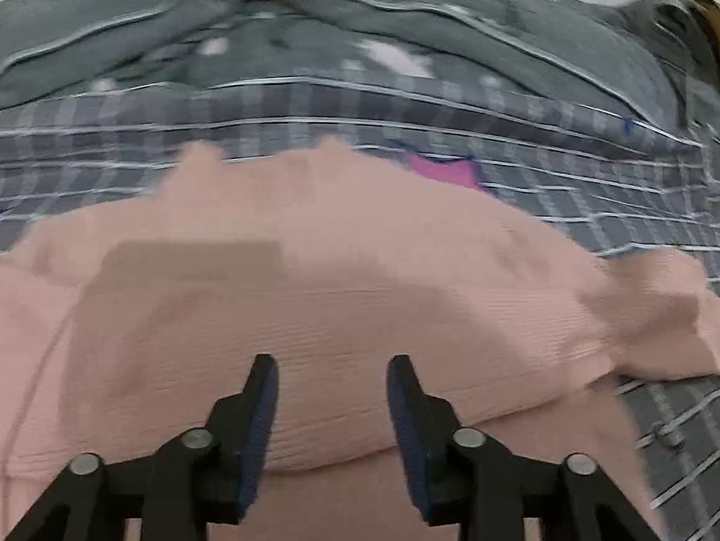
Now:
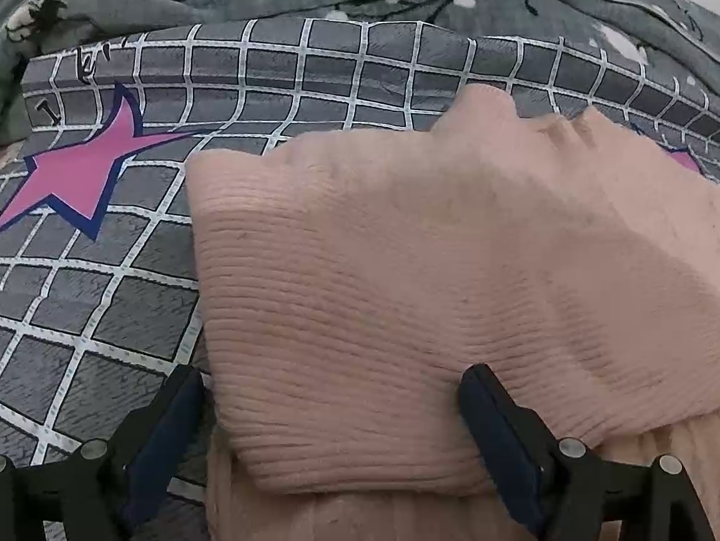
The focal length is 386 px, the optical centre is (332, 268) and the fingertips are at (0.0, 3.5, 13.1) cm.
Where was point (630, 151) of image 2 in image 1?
[355, 179]
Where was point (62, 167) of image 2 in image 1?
out of view
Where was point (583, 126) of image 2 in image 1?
[301, 160]
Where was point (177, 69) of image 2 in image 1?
out of view
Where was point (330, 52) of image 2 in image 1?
[84, 128]
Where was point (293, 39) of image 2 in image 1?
[60, 120]
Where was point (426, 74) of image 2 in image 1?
[166, 132]
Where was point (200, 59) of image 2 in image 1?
out of view
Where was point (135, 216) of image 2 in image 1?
out of view
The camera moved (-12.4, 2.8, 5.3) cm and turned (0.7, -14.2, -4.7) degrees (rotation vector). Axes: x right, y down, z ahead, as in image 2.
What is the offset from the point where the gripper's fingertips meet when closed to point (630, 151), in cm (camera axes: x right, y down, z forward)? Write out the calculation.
Same point in image 1: (355, 179)
Lens distortion: too large to triangulate
Estimated depth ≈ 20.1 cm
Right of the camera ≈ 21.0 cm
Down from the camera ≈ -8.3 cm
From the fingertips = (right, down, depth) - fingertips = (21.0, -8.3, 20.1) - (0.0, 3.5, 13.1) = (21.0, -11.8, 7.0) cm
Between the fingers? no
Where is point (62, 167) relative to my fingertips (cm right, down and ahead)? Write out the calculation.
Same point in image 1: out of view, so can't triangulate
Estimated depth ≈ 21.6 cm
Right of the camera ≈ -19.0 cm
Down from the camera ≈ -7.1 cm
From the fingertips = (right, down, depth) - fingertips = (-19.0, -7.1, 21.6) - (0.0, 3.5, 13.1) = (-19.0, -10.6, 8.5) cm
Between the fingers? no
